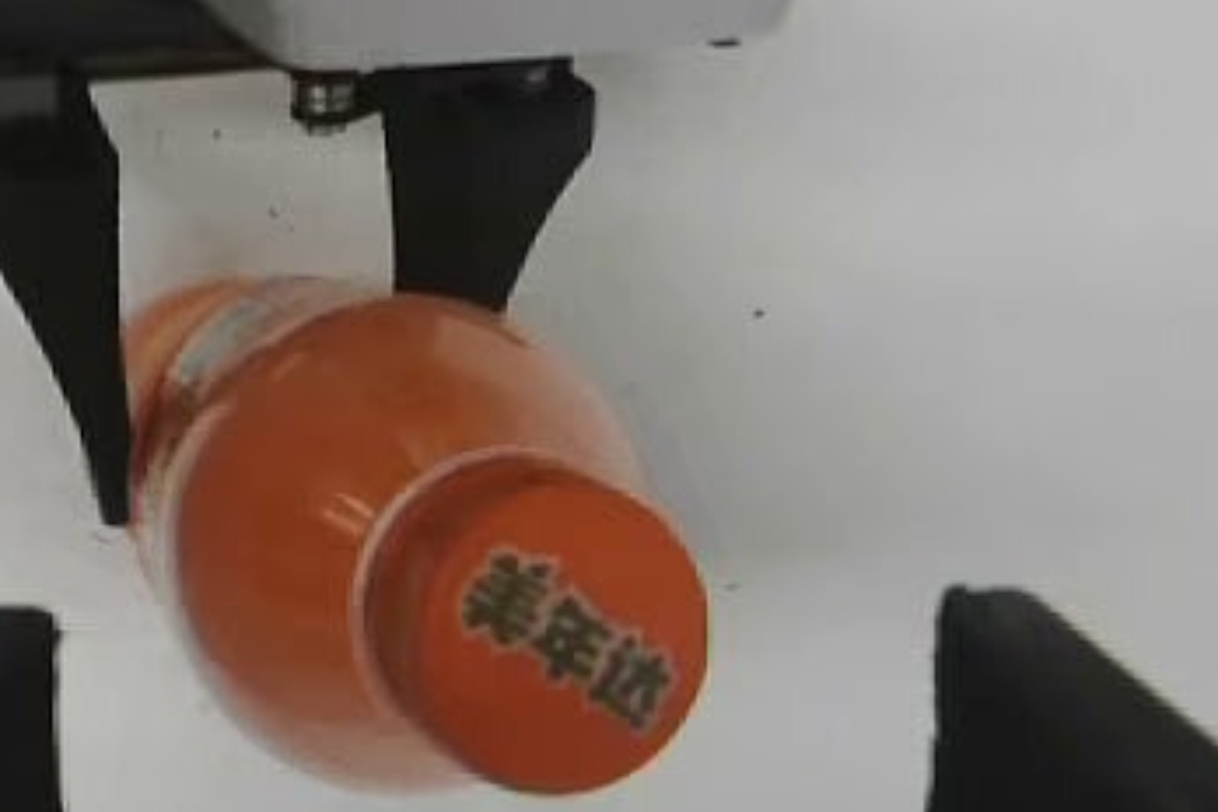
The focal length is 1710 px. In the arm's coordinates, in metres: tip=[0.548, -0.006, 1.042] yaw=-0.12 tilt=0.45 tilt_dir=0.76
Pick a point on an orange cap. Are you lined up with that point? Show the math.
Orange cap: at (565, 628)
Where the gripper would land: (382, 622)
Gap right in the image ~ 0.015 m
Gap up in the image ~ 0.000 m
Image right, in the arm's axes = (cos(yaw), sin(yaw)) = (cos(-0.12), sin(-0.12)) = (0.993, -0.120)
Image up, in the arm's axes = (-sin(yaw), cos(yaw)) = (0.120, 0.993)
Move = gap right * image right + gap up * image up = 0.015 * (0.993, -0.120) + 0.000 * (0.120, 0.993) = (0.015, -0.002) m
New position = tip + move = (0.548, -0.006) + (0.015, -0.002) = (0.563, -0.008) m
Length of the move = sqrt(0.015**2 + (-0.002)**2) = 0.015 m
Lined up (within 0.02 m)? 0.015 < 0.02, so yes
